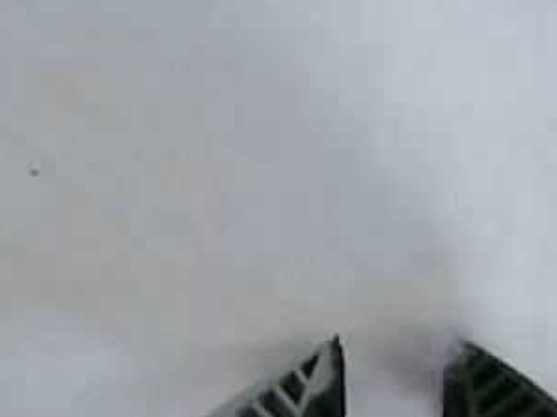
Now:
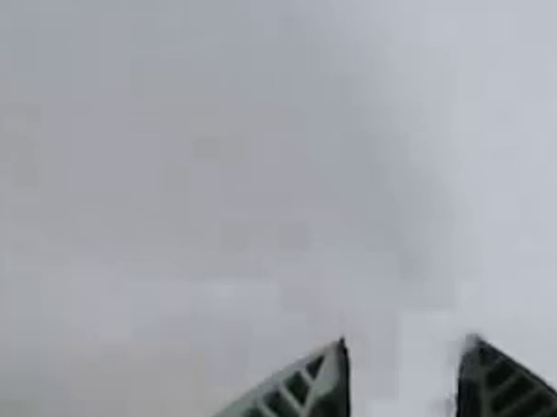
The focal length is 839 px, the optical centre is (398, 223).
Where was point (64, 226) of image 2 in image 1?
out of view
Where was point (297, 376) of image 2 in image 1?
on the gripper
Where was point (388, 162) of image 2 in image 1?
out of view
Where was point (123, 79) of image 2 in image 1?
out of view
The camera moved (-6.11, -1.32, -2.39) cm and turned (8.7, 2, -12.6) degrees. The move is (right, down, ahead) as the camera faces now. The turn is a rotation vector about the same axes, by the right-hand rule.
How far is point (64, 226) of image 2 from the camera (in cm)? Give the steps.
Match in image 1: out of view, so can't triangulate
Estimated depth ~ 13.8 cm
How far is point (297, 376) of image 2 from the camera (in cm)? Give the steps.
Match in image 1: it moves with the camera, so can't triangulate
Estimated depth ~ 11.7 cm
